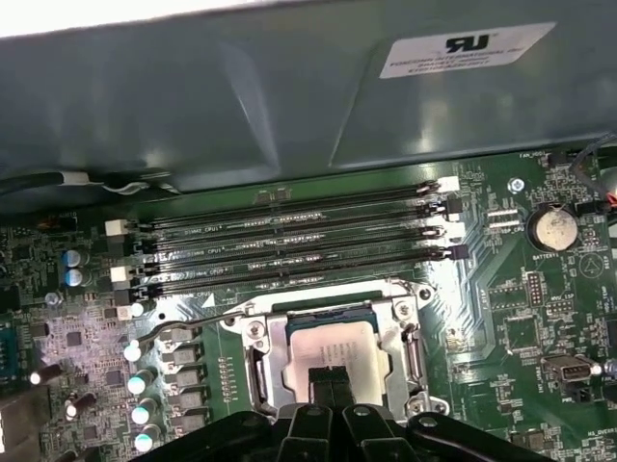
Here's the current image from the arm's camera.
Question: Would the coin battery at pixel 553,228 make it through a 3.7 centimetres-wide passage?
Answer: yes

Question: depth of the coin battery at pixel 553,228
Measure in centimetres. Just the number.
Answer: 18.0

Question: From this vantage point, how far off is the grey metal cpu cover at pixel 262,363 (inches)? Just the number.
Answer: 7.0

